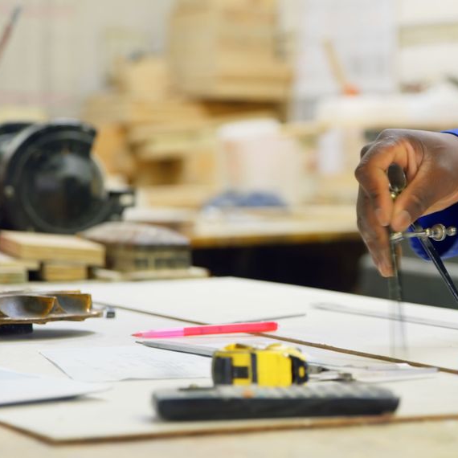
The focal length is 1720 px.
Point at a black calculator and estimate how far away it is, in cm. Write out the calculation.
Location: (273, 401)
Edges: (153, 404), (398, 399)
Apparent span = sqrt((398 - 153)^2 + (404 - 399)^2) = 245 px
Real span ≈ 15.7 cm
Depth = focal length * real span / apparent span = 1720 * 15.7 / 245 = 110.2 cm
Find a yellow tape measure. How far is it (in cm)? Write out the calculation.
Location: (259, 366)
Edges: (213, 365), (308, 367)
Apparent span = sqrt((308 - 213)^2 + (367 - 365)^2) = 95 px
Real span ≈ 6.5 cm
Depth = focal length * real span / apparent span = 1720 * 6.5 / 95 = 117.7 cm
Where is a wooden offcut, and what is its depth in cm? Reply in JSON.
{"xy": [51, 248], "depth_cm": 196.7}
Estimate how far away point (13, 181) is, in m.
2.108
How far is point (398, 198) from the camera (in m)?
1.431
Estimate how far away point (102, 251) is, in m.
2.016
